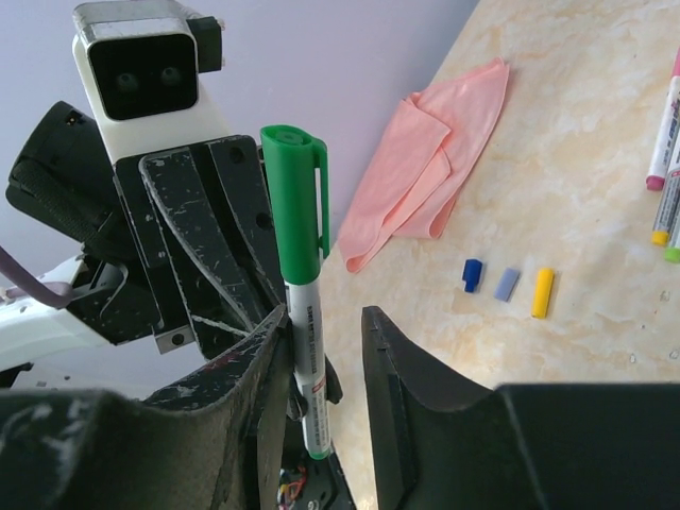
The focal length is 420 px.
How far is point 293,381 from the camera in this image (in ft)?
0.48

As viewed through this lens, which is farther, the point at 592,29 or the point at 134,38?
the point at 592,29

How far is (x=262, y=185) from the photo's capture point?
0.617 feet

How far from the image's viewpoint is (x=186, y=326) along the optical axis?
0.21m

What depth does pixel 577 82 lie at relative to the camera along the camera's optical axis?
0.41m

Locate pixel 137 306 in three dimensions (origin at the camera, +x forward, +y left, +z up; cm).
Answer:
(28.9, 14.1, -3.4)

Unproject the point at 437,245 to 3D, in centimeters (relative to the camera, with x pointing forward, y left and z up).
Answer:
(49.5, -11.6, 1.5)

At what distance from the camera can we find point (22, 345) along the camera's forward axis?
328 mm

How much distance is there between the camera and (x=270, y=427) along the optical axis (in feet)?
0.31

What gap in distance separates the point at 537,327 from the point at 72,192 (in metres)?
0.35

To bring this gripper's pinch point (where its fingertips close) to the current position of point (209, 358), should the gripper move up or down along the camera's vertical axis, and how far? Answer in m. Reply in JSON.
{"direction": "down", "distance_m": 0.029}

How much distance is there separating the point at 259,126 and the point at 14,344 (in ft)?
1.53

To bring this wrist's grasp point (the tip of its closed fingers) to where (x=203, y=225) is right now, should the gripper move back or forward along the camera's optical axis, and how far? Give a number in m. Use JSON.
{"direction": "forward", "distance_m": 0.025}

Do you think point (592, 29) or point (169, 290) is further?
point (592, 29)

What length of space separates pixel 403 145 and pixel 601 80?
0.989 feet

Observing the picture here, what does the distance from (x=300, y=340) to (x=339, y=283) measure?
0.53 m

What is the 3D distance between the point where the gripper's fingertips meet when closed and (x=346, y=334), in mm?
447

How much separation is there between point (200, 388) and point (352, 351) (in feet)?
1.62

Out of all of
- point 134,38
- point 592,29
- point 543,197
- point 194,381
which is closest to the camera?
point 194,381

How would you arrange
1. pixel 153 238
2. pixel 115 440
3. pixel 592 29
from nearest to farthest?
pixel 115 440 → pixel 153 238 → pixel 592 29

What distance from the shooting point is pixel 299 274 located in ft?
0.37

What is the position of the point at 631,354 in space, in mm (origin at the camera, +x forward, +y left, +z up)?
(280, -199, -65)

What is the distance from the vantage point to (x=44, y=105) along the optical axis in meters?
0.55

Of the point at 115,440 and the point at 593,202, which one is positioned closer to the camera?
the point at 115,440

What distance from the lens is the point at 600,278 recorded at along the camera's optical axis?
31.8cm

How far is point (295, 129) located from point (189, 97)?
119 millimetres

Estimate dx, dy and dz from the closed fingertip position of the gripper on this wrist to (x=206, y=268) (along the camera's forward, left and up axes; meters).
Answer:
(0.018, 0.050, 0.016)
